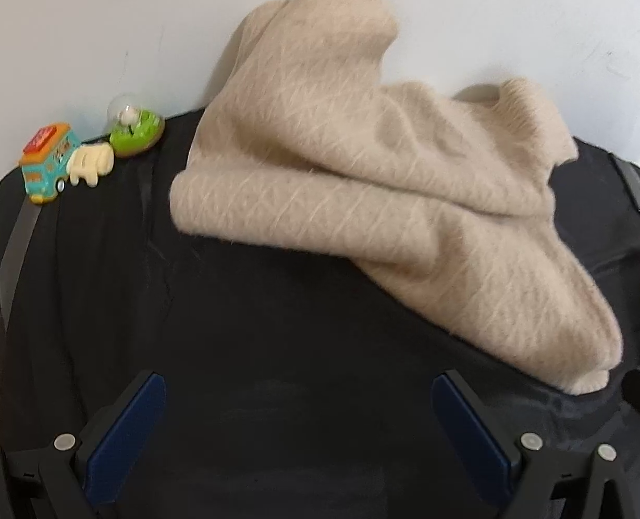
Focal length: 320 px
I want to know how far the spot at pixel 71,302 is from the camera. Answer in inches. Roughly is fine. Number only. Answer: 7
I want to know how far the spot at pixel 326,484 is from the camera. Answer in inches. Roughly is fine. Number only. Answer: 6
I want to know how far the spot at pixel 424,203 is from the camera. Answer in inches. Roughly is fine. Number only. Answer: 9
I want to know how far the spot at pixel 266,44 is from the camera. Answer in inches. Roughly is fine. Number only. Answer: 9
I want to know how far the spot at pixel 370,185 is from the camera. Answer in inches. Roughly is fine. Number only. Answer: 9
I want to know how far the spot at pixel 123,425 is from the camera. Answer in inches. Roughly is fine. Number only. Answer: 3
